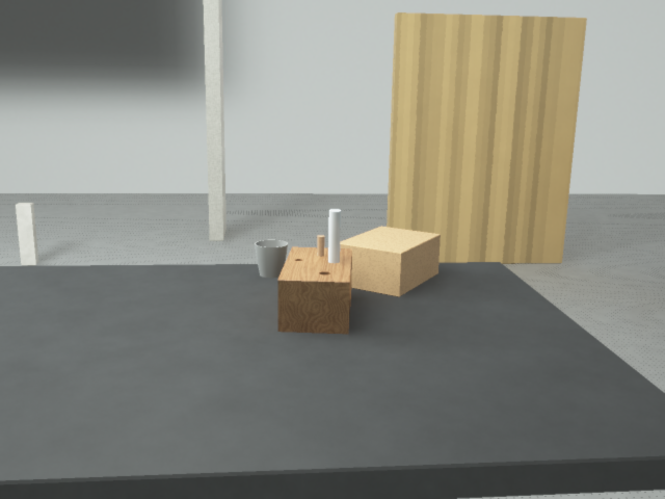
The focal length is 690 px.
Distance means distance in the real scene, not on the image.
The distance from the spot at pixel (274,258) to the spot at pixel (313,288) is 0.22 m.
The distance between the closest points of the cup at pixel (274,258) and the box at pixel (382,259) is 0.08 m.
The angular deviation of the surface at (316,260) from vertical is 88°.
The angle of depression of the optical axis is 14°.
